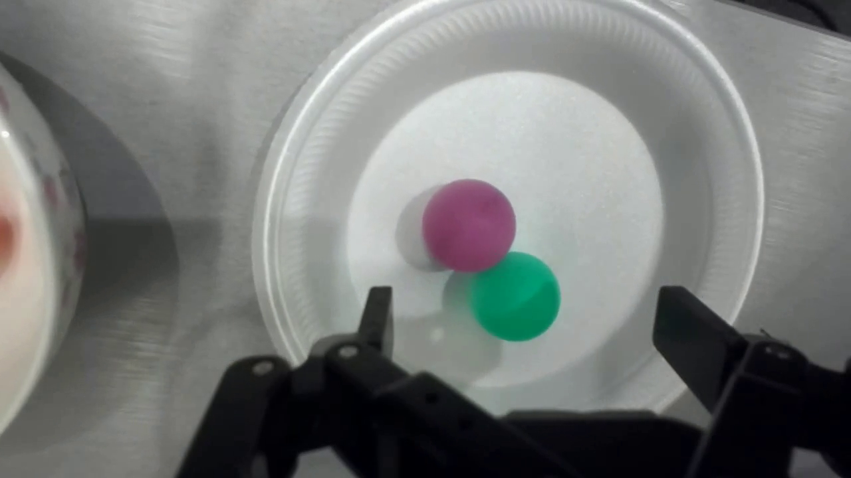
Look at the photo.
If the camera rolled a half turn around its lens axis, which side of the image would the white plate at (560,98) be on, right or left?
Left.
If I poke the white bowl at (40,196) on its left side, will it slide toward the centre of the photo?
Yes.
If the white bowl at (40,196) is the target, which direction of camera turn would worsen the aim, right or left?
Right.
